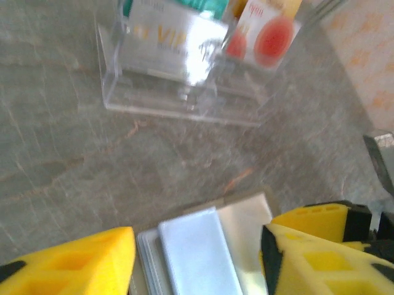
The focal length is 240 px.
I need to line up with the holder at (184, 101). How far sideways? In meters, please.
left: 0.013
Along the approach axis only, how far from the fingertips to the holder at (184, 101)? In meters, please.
0.173
